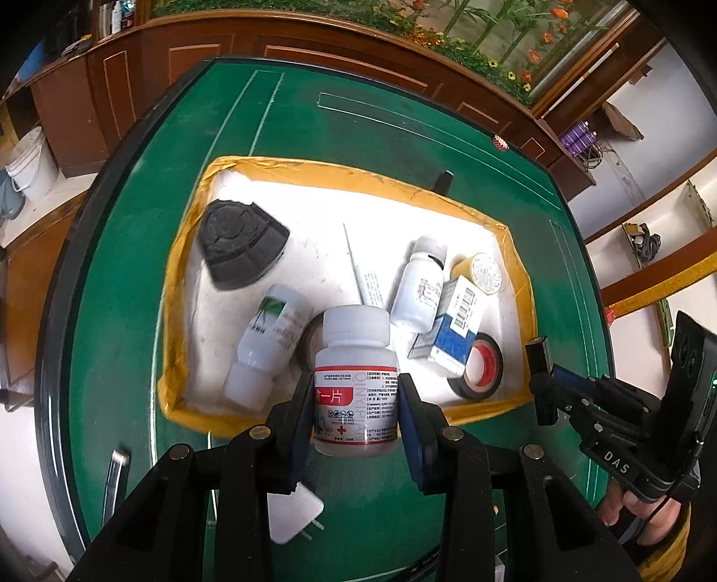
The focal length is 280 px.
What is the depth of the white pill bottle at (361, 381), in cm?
10.8
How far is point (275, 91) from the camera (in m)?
0.287
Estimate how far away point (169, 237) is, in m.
0.185
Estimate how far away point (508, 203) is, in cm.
37.2
